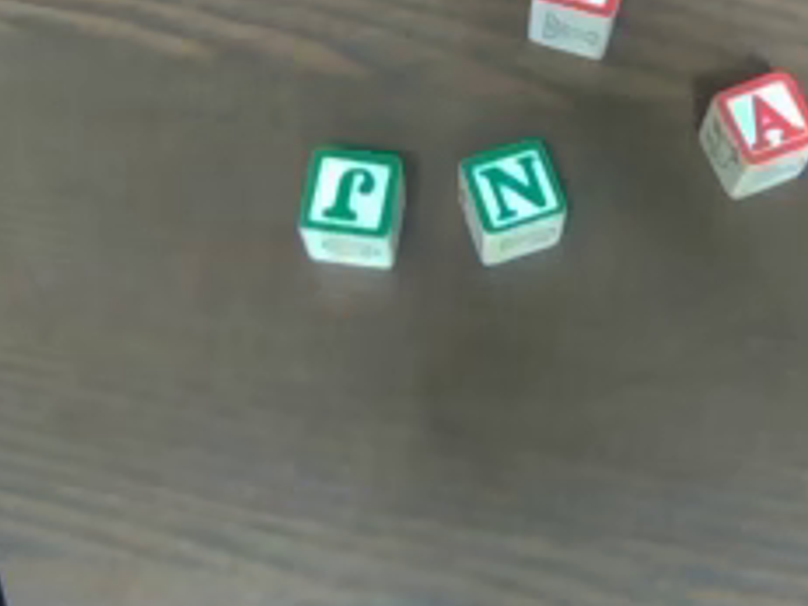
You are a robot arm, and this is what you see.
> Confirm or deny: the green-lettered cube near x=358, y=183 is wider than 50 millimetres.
No
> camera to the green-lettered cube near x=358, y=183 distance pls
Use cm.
37.5
